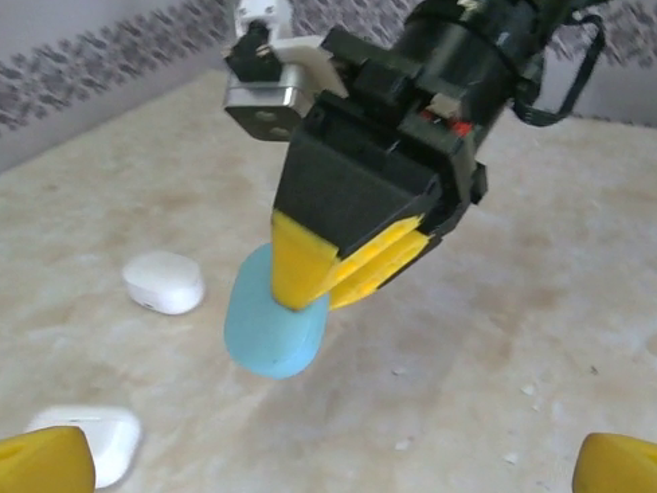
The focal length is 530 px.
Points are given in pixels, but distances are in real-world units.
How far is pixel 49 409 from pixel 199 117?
0.462 metres

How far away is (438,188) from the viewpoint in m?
0.205

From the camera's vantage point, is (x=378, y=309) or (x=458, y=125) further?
(x=378, y=309)

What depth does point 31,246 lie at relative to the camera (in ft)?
1.460

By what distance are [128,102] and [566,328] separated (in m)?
0.603

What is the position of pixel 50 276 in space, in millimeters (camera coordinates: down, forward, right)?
(23, 409, -217)

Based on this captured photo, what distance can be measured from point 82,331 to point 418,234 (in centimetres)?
24.8

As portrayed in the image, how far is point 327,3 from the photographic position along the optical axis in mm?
776

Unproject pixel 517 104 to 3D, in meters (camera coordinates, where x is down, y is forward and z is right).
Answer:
(-0.061, 0.230, 0.082)

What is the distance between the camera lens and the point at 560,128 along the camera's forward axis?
58.5 cm

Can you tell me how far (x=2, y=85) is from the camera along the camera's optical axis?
55.0 centimetres

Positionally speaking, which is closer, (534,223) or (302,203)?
(302,203)

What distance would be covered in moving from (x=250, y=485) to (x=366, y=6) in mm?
677

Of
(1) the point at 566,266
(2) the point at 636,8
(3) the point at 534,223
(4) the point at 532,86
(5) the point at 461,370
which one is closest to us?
(4) the point at 532,86

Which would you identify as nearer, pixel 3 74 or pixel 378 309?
pixel 378 309

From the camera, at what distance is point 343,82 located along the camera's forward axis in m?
0.214

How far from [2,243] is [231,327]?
0.331m

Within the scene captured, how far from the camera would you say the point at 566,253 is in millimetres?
400

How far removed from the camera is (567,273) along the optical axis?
0.380 m

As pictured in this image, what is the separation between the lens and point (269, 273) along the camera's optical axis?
230 mm

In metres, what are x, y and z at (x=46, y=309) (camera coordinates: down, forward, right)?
(0.045, 0.377, -0.203)

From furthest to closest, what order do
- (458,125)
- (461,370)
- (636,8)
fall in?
(636,8)
(461,370)
(458,125)

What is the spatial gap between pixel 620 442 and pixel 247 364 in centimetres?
15.7
